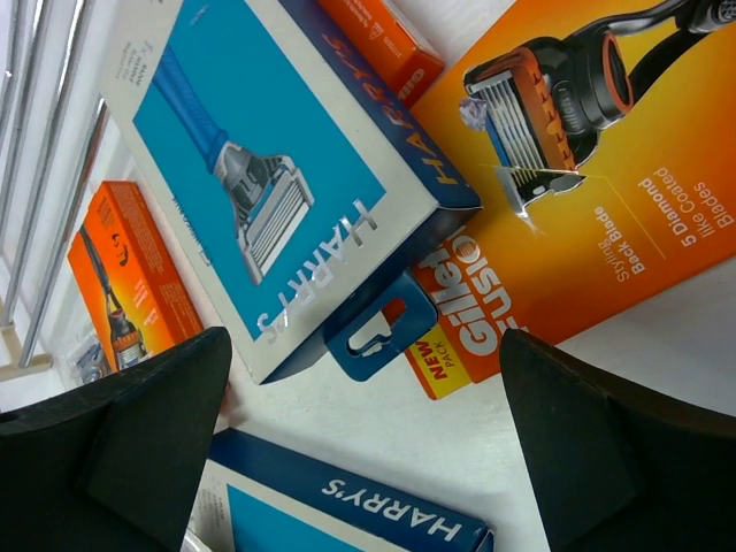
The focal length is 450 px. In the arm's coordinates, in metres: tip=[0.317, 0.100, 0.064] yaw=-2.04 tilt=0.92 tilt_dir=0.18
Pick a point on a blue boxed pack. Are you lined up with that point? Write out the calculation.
Blue boxed pack: pixel (300, 186)
Spot straight below the gripper: (392, 318)
Error right in the image ~ -0.028 m
Error up in the image ~ 0.046 m
Image right, in the arm's axes = (cos(yaw), sin(yaw)) = (cos(-2.04), sin(-2.04)) = (-0.452, -0.892)
Image up, in the arm's axes = (-sin(yaw), cos(yaw)) = (0.892, -0.452)
Move = error right * image right + error up * image up = -0.028 * (-0.452, -0.892) + 0.046 * (0.892, -0.452) = (0.054, 0.004) m
Goal = tip + move = (0.317, 0.100) + (0.054, 0.004) = (0.371, 0.104) m
Distance to move = sqrt(0.054**2 + 0.004**2) = 0.054 m
Lined up (within 0.02 m)? 0.054 >= 0.02, so no
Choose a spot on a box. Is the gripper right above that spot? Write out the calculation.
Box: pixel (267, 497)
Spot straight below the gripper: (392, 318)
Error right in the image ~ -0.083 m
Error up in the image ~ -0.116 m
Image right, in the arm's axes = (cos(yaw), sin(yaw)) = (cos(-2.04), sin(-2.04)) = (-0.452, -0.892)
Image up, in the arm's axes = (-sin(yaw), cos(yaw)) = (0.892, -0.452)
Move = error right * image right + error up * image up = -0.083 * (-0.452, -0.892) + (-0.116) * (0.892, -0.452) = (-0.066, 0.126) m
Goal = tip + move = (0.317, 0.100) + (-0.066, 0.126) = (0.251, 0.226) m
Distance to move = sqrt((-0.066)**2 + 0.126**2) = 0.142 m
Lined up (within 0.02 m)? 0.142 >= 0.02, so no
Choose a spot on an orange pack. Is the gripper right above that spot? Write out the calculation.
Orange pack: pixel (389, 43)
Spot straight below the gripper: (392, 318)
Error right in the image ~ -0.016 m
Error up in the image ~ 0.101 m
Image right, in the arm's axes = (cos(yaw), sin(yaw)) = (cos(-2.04), sin(-2.04)) = (-0.452, -0.892)
Image up, in the arm's axes = (-sin(yaw), cos(yaw)) = (0.892, -0.452)
Move = error right * image right + error up * image up = -0.016 * (-0.452, -0.892) + 0.101 * (0.892, -0.452) = (0.097, -0.031) m
Goal = tip + move = (0.317, 0.100) + (0.097, -0.031) = (0.414, 0.069) m
Distance to move = sqrt(0.097**2 + (-0.031)**2) = 0.102 m
Lined up (within 0.02 m)? 0.102 >= 0.02, so no
